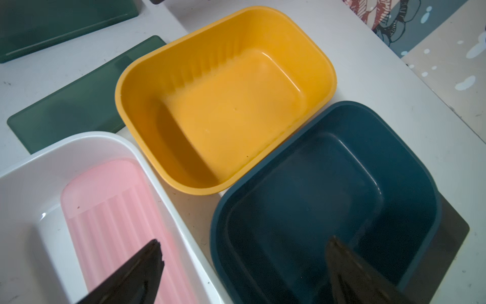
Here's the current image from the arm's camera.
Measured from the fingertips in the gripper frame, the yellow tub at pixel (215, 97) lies 44 mm to the left, 40 mm up and 198 mm forward.
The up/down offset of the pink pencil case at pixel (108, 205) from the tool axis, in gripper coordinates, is 40 mm down.
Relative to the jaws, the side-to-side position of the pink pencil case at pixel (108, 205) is 142 mm to the left.
